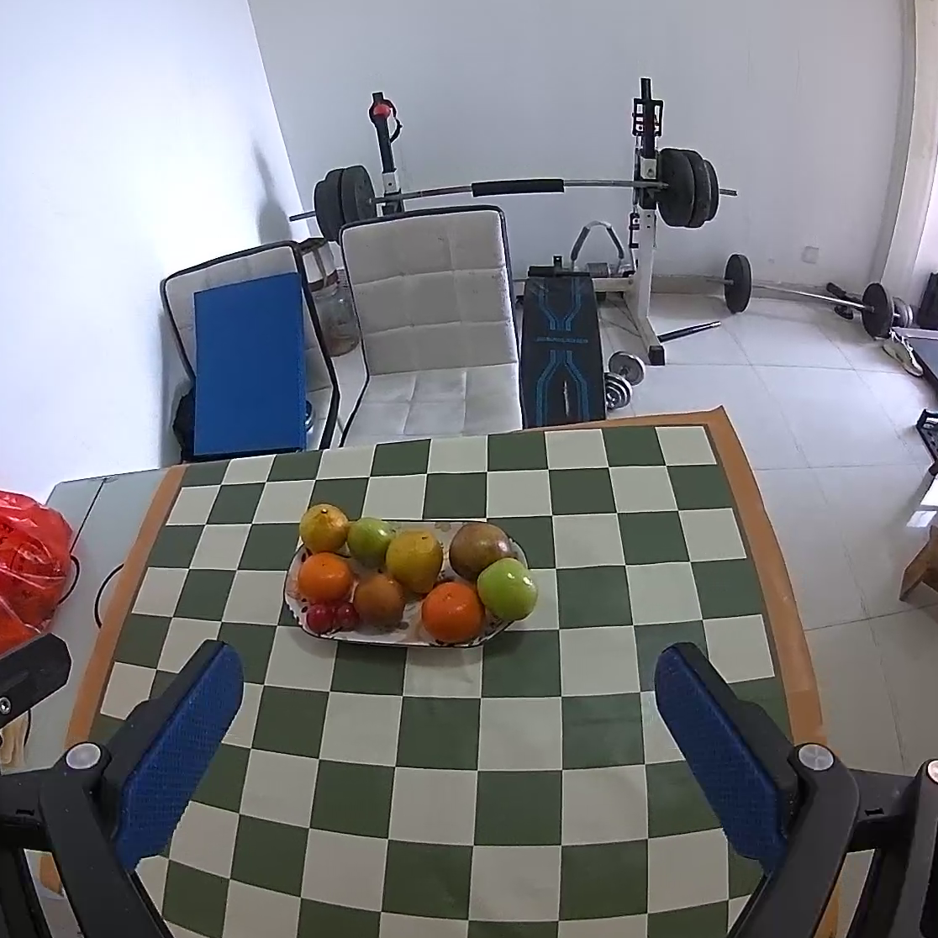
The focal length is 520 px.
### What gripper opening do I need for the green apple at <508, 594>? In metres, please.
about 0.052 m

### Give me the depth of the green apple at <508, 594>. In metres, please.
about 0.480 m

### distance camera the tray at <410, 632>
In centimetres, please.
about 53.0 cm

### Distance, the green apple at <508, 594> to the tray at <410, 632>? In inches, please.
about 4.7 in

